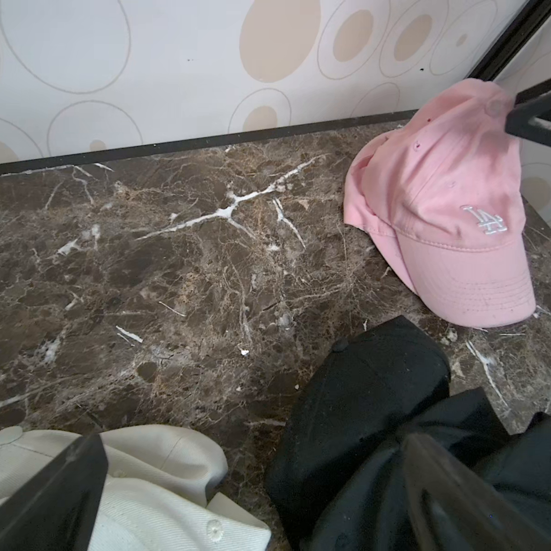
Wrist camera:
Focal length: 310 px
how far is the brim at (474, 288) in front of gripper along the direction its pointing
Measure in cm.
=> 22.2 centimetres
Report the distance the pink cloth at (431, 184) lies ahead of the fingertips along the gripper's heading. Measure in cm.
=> 26.1 centimetres
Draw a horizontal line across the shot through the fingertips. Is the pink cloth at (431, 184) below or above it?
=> above
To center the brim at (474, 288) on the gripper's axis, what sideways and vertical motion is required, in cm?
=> right by 23.5 centimetres / down by 7.1 centimetres
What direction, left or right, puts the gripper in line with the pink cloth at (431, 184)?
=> right
